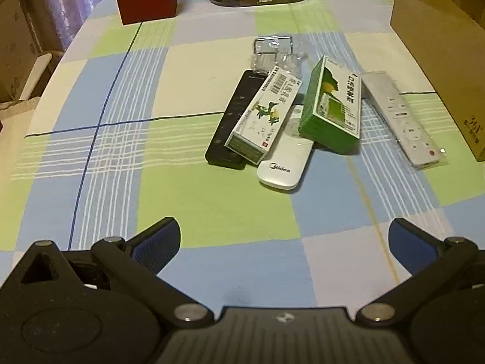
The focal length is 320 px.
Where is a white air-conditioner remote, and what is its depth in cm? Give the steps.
Pixel: (286, 163)
Opposite edges: (277, 142), (309, 160)
Size in the image = √((309 − 277)² + (160 − 142)²) = 37 px
Physical size ≈ 3.7 cm
Distance = focal length × physical size / size in the image = 320 × 3.7 / 37 = 32.0 cm
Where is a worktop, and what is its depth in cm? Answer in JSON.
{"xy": [78, 109], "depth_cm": 36.8}
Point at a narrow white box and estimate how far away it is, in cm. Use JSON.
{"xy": [265, 118], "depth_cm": 31.8}
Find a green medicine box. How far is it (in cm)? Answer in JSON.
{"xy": [331, 107], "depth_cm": 32.0}
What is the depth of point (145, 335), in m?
0.05
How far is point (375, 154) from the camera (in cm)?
33.3
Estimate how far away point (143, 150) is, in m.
0.33
